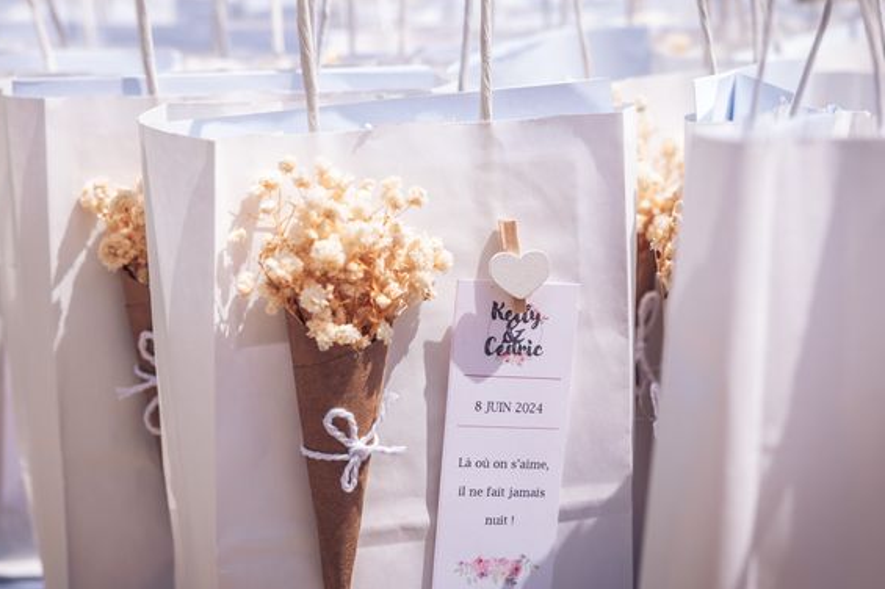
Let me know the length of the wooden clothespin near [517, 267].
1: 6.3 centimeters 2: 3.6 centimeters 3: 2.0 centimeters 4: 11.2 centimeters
2
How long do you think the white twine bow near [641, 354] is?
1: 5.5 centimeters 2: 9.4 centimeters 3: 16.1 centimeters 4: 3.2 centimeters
1
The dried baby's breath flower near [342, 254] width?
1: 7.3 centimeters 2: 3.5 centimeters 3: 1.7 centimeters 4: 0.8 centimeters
1
